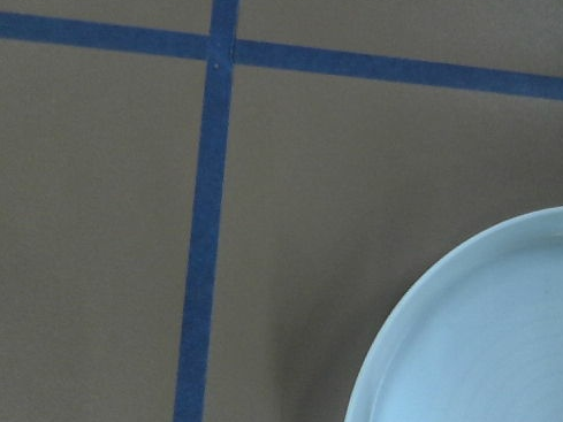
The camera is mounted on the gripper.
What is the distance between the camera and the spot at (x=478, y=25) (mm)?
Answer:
The camera is 221 mm from the spot at (x=478, y=25).
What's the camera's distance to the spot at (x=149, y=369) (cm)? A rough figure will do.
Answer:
The spot at (x=149, y=369) sits about 19 cm away.
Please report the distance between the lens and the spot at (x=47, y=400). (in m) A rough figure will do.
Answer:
Approximately 0.19 m.
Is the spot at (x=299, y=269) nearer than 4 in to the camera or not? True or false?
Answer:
False
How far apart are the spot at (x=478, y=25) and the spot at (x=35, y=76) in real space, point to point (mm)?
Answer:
About 173 mm, straight-line.
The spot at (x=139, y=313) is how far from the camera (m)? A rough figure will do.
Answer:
The depth is 0.20 m.
